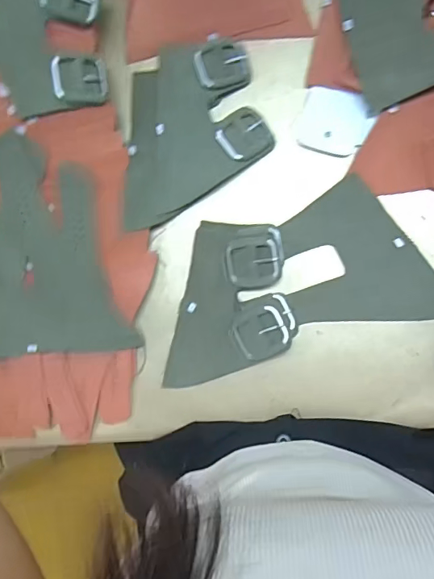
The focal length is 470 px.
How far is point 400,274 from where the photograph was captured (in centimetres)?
42.4

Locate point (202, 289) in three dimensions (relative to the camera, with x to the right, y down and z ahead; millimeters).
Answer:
(-14, 0, 439)

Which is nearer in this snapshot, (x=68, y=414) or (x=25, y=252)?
(x=25, y=252)

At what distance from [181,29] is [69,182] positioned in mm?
175

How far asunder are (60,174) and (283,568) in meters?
0.343

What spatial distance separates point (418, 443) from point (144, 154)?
0.366 m

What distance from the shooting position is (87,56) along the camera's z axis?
1.337ft

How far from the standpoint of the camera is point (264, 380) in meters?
0.436

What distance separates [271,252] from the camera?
412 mm

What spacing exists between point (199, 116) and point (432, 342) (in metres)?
0.297

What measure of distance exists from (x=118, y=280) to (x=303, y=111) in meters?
0.230

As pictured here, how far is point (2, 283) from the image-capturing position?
15.91 inches

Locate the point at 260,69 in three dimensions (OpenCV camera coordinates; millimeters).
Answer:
(41, -205, 433)

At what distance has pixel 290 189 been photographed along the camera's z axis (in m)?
0.440

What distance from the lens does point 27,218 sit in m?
0.402

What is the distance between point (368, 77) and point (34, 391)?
0.418m

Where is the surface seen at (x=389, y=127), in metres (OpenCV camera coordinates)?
(0.152, -0.143, 0.410)

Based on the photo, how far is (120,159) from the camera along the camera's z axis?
42.7cm

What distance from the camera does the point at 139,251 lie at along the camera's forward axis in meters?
0.432
